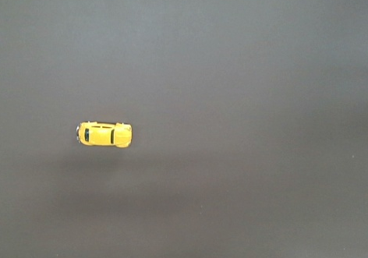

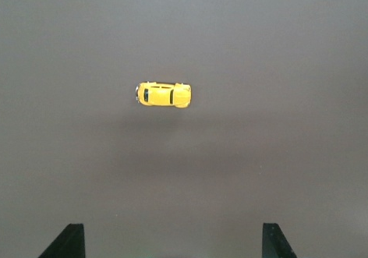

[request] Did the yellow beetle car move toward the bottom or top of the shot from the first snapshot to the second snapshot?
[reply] top
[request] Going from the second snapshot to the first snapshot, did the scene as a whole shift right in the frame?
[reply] no
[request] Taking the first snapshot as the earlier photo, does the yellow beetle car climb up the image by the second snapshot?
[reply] yes
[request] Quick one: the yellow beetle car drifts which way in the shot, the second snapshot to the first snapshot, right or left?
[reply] left
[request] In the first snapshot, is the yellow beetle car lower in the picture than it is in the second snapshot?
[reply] yes
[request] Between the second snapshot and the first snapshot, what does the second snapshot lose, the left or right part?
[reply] right
